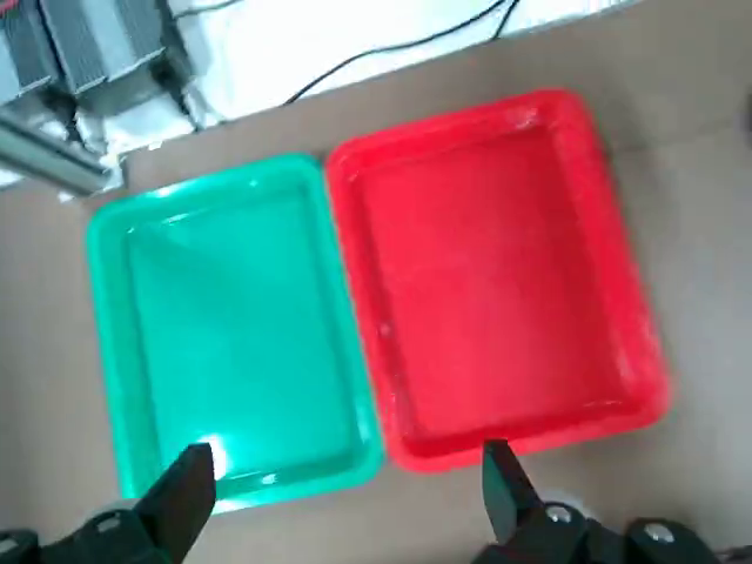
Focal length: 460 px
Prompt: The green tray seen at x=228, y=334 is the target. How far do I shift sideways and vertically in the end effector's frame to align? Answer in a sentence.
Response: To center the green tray seen at x=228, y=334 on the tool axis, the gripper moves 15.0 cm to the left and 3.6 cm down.

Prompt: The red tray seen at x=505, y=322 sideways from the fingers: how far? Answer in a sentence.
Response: The side offset from the fingertips to the red tray seen at x=505, y=322 works out to 13.5 cm to the right.

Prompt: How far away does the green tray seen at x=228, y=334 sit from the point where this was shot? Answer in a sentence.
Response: The depth of the green tray seen at x=228, y=334 is 48.0 cm.

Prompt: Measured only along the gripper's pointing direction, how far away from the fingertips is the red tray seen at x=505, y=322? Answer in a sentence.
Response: In the pointing direction, the distance still to close between the jaws and the red tray seen at x=505, y=322 is 29.8 cm.

